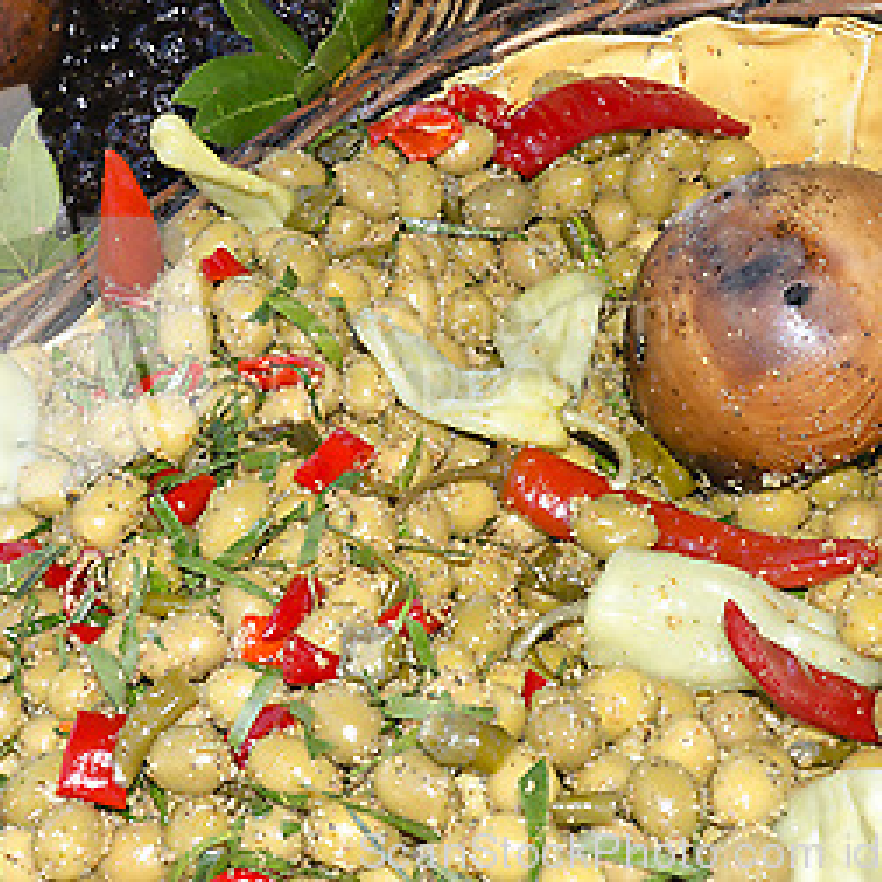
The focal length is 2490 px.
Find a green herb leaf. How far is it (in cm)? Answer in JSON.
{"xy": [1, 215], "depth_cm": 81.6}
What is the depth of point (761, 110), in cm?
83.5
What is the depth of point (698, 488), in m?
0.755
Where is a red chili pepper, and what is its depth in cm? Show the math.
Pixel: (677, 526)
Opposite edges: (509, 481), (876, 561)
Size in pixels = √((876 - 509)² + (561 - 481)²) = 376 px
Physical size ≈ 10.9 cm
Depth = focal length × physical size / size in pixels = 2490 × 10.9 / 376 = 72.2 cm
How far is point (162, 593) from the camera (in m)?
0.712
